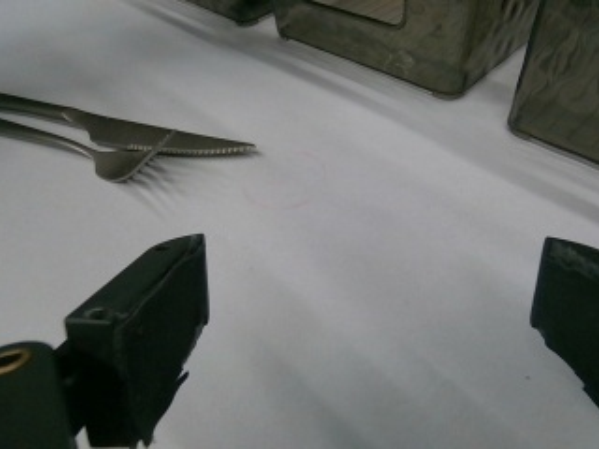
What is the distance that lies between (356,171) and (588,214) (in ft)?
0.320

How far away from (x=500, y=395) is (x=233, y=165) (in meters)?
0.152

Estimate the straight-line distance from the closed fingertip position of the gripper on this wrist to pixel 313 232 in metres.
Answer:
0.059

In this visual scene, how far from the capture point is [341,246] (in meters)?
0.162

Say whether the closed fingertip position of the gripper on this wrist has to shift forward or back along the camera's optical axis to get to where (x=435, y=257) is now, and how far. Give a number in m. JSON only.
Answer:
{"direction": "forward", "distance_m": 0.040}

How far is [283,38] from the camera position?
0.291m

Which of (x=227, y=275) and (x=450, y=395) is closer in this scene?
(x=450, y=395)

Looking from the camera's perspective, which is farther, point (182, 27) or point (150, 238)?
point (182, 27)

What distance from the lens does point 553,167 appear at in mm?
172

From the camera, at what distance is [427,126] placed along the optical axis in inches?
8.00

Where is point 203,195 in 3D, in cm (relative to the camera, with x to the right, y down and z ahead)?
(-4.5, -1.4, 19.5)

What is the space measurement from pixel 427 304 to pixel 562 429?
0.052 m

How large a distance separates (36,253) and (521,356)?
198 millimetres

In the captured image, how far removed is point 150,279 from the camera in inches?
2.77

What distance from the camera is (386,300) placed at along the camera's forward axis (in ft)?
0.470

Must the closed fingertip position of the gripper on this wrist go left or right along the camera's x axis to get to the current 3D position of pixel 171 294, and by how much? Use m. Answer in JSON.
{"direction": "left", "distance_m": 0.040}

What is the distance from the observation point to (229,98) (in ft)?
0.815

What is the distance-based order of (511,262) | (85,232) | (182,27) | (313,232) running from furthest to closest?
(182,27) → (85,232) → (313,232) → (511,262)

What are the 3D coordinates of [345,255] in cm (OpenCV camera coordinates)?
(1.8, 1.2, 15.9)

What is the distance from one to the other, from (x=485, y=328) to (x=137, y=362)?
0.110 m

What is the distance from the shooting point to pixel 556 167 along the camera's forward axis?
6.76 inches

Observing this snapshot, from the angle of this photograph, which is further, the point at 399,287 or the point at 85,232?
the point at 85,232

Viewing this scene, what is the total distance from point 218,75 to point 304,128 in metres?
0.088

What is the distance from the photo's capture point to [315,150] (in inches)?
8.03

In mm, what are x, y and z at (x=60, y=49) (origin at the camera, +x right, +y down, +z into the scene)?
(-186, -137, 330)

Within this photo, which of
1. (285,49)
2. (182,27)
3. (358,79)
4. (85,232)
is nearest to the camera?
(85,232)

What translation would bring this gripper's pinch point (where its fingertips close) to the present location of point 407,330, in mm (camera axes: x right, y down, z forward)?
(19, 29, 23)
